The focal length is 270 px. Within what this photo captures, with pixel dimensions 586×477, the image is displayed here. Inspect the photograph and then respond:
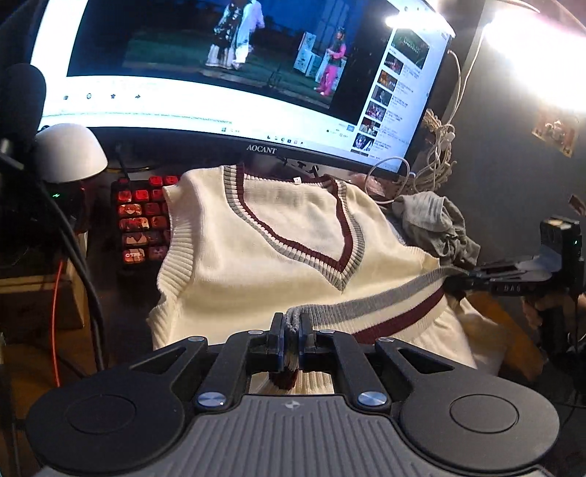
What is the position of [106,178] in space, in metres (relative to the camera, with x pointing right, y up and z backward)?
(-0.216, 0.090, -0.250)

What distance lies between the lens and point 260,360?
0.316ft

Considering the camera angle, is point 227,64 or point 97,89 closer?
point 97,89

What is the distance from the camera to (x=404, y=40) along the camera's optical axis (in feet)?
1.013

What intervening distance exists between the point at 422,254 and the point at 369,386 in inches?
15.15

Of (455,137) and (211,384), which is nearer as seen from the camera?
(211,384)

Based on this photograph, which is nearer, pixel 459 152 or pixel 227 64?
pixel 227 64

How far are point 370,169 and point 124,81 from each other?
0.396 m

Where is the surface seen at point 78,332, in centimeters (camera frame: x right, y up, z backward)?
(-16.7, -5.9, -15.5)

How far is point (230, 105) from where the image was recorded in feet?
0.896

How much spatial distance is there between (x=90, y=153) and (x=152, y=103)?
0.351 feet

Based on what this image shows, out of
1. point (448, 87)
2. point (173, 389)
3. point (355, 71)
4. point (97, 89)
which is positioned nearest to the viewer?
point (173, 389)

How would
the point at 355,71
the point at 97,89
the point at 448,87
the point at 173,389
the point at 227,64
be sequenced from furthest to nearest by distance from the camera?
the point at 448,87 > the point at 355,71 > the point at 227,64 > the point at 97,89 > the point at 173,389

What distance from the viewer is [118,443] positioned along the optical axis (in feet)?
0.126

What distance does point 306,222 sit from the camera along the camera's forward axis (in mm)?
334

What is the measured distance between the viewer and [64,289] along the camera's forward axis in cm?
13.4

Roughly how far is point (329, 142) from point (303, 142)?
4.7cm

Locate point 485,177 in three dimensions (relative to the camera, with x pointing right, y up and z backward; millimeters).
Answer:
(409, 169, -461)

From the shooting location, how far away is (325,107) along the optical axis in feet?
1.096

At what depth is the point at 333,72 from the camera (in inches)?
11.95

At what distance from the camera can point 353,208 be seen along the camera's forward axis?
39.5 centimetres

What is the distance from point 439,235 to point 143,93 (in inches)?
19.23

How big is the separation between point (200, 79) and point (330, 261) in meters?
0.248
